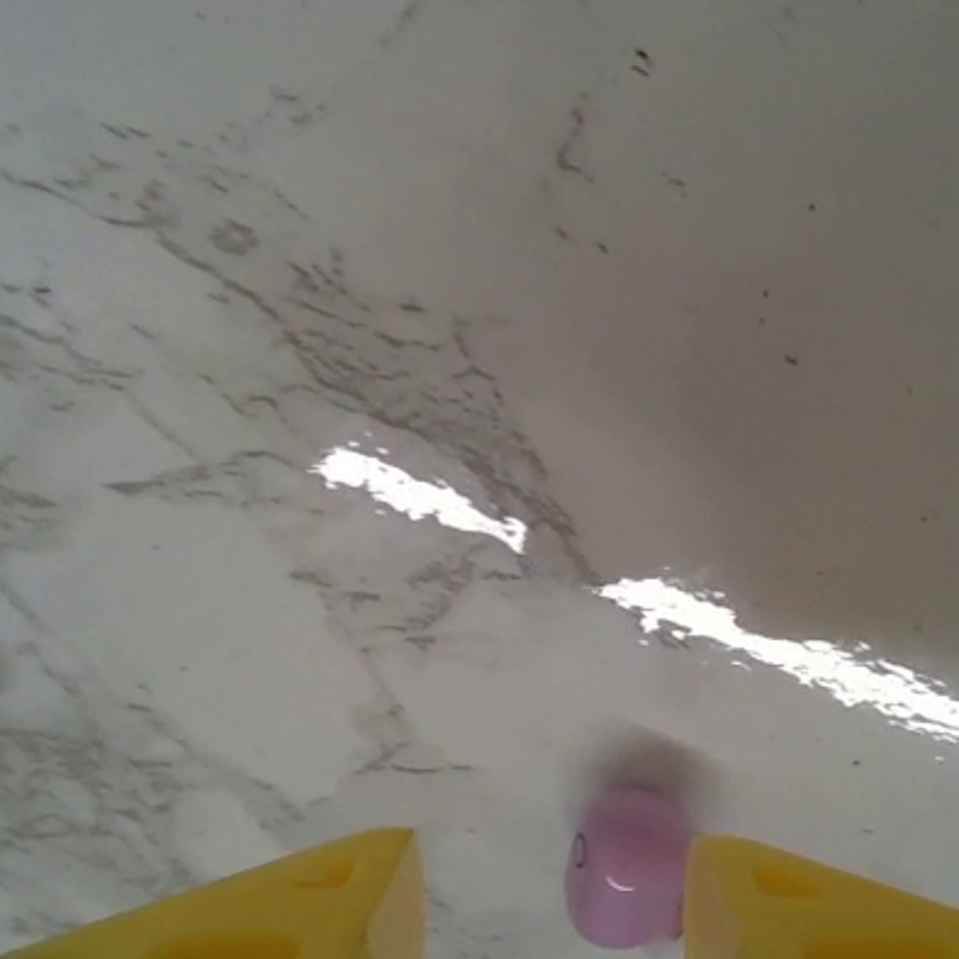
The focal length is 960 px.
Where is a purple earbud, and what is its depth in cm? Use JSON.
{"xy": [629, 867], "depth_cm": 11.8}
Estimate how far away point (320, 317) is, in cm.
11.1
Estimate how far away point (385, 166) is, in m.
0.102
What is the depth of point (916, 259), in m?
0.092
